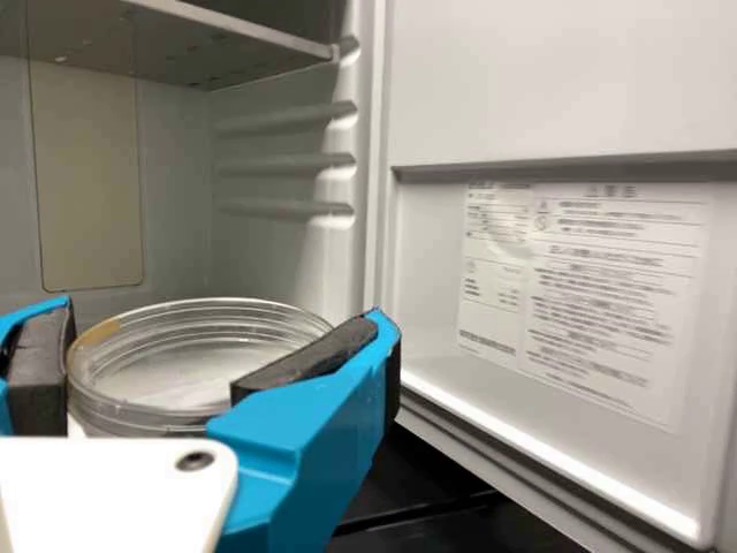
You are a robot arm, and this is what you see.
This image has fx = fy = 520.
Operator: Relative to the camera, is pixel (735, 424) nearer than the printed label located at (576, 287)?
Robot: yes
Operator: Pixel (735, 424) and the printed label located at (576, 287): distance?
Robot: That's roughly 4.1 inches.
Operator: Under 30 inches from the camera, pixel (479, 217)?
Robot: yes
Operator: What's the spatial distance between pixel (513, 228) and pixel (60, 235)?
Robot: About 19.6 inches.
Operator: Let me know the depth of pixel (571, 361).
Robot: Depth: 12.4 inches.
